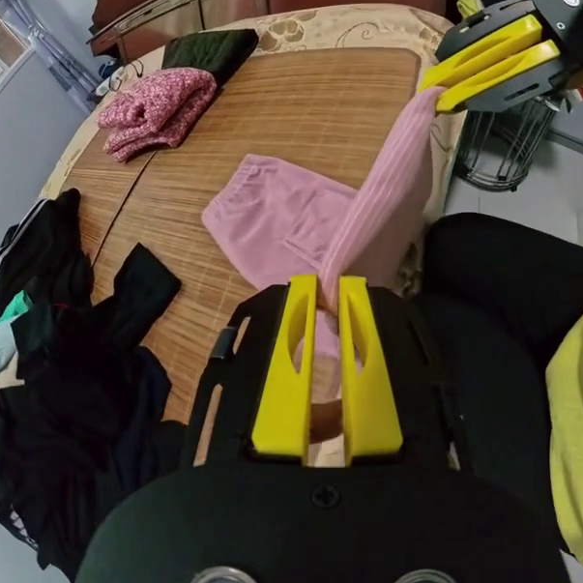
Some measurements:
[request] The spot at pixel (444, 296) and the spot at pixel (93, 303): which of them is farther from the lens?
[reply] The spot at pixel (93, 303).
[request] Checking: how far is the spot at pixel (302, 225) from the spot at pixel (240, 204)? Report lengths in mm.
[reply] 187 mm.
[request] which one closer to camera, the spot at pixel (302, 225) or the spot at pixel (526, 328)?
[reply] The spot at pixel (526, 328).
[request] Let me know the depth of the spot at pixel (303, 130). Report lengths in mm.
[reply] 717 mm.
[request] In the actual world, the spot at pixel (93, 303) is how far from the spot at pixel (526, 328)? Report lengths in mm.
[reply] 1170 mm.
